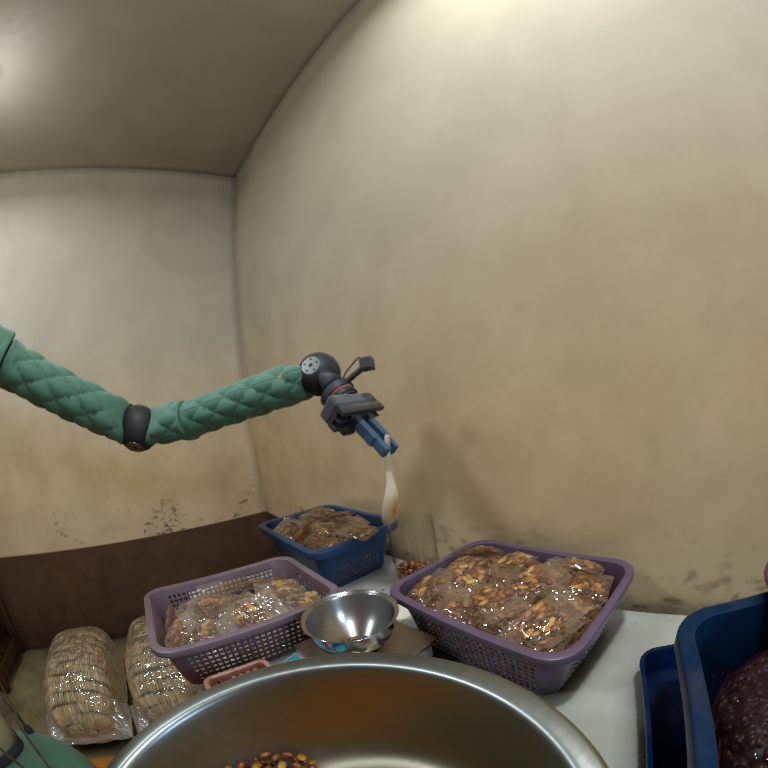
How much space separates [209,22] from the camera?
2.431 ft

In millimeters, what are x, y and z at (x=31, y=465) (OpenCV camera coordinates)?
(-1591, 368, 1010)

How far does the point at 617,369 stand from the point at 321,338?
0.860 metres

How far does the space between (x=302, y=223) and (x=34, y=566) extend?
1.951m

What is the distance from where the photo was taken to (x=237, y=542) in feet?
5.252

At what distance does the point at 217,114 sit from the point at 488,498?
6.531 ft

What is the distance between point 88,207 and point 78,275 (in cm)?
41.2

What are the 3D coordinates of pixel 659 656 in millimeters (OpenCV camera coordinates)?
(351, 347, 258)

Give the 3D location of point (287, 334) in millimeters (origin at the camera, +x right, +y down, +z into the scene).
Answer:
(-365, -187, 1304)

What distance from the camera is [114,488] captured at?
1267mm

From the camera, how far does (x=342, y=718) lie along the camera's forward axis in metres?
0.268

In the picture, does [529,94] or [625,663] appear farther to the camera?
[529,94]

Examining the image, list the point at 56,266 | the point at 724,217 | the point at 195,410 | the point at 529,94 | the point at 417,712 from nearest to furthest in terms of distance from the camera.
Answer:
1. the point at 417,712
2. the point at 724,217
3. the point at 529,94
4. the point at 195,410
5. the point at 56,266

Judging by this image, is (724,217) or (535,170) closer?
(724,217)

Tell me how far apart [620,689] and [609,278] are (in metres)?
0.582

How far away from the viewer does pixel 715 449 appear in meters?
0.338

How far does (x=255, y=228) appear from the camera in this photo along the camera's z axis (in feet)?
5.066

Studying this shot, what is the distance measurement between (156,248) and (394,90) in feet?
4.800

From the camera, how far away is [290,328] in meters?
1.280

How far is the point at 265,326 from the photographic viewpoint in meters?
1.478

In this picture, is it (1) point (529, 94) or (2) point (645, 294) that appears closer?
(2) point (645, 294)

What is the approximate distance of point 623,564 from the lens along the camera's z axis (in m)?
0.399

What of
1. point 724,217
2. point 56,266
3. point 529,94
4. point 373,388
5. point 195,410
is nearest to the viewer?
point 724,217
